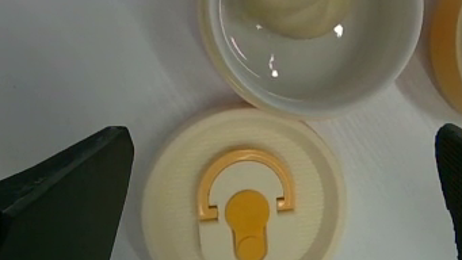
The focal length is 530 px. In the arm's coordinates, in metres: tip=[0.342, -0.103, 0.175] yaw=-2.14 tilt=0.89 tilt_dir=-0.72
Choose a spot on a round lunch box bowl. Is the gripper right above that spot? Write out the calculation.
Round lunch box bowl: pixel (293, 77)
Going straight down, the gripper lands at: (235, 107)
Offset right in the picture ≈ 0.033 m
Offset up in the picture ≈ 0.015 m
Picture right, in the arm's axes = (cos(yaw), sin(yaw)) = (cos(-2.14), sin(-2.14)) = (-0.539, -0.842)
Picture up, in the arm's axes = (-sin(yaw), cos(yaw)) = (0.842, -0.539)
Move = offset right × picture right + offset up × picture up = 0.033 × (-0.539, -0.842) + 0.015 × (0.842, -0.539) = (-0.005, -0.036) m
Goal = tip + move = (0.342, -0.103) + (-0.005, -0.036) = (0.337, -0.139) m
Length of the move = √((-0.005)² + (-0.036)²) = 0.036 m
Lined up (within 0.02 m)? 0.036 ≥ 0.02, so no
